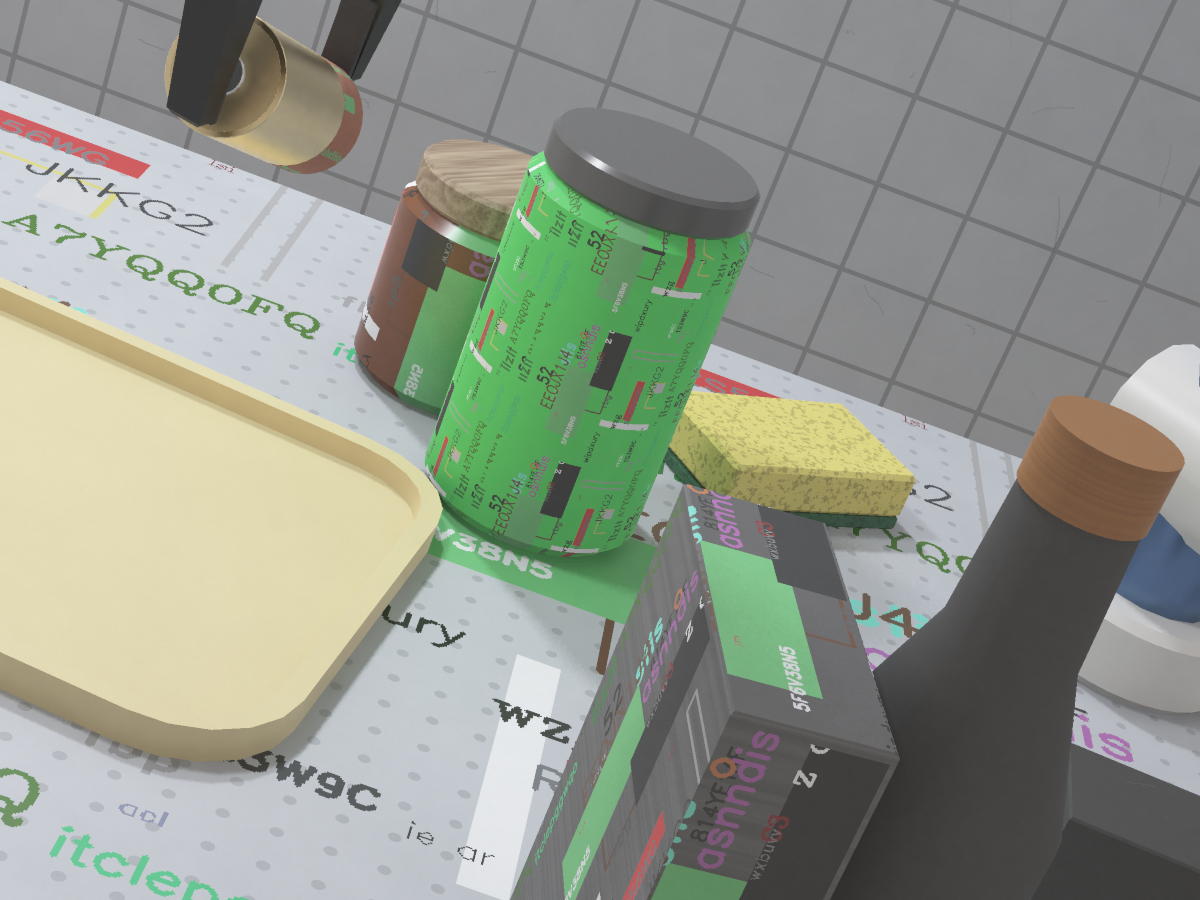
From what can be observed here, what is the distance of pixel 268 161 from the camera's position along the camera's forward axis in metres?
0.462

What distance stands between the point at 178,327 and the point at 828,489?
0.906 feet

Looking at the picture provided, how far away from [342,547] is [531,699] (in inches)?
3.61

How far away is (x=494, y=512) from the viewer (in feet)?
2.614

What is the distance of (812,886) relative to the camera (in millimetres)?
442

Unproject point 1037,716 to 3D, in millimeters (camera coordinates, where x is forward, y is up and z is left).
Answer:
(458, -57, -93)

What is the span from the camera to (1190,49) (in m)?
1.130

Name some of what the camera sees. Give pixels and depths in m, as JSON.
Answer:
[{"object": "bottle", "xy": [1009, 668], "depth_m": 0.454}, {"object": "sponge", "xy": [789, 458], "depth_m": 0.896}]

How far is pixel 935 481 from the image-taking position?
1000mm

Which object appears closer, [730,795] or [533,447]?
[730,795]

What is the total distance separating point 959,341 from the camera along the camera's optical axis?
1.209 m

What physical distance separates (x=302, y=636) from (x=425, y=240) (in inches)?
8.31

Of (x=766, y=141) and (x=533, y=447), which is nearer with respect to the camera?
(x=533, y=447)

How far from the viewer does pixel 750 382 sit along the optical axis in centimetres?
102.7

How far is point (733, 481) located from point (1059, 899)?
26.3cm

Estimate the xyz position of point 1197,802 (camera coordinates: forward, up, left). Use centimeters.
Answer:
(68.6, -11.2, -19.0)

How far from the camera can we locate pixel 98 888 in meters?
0.567
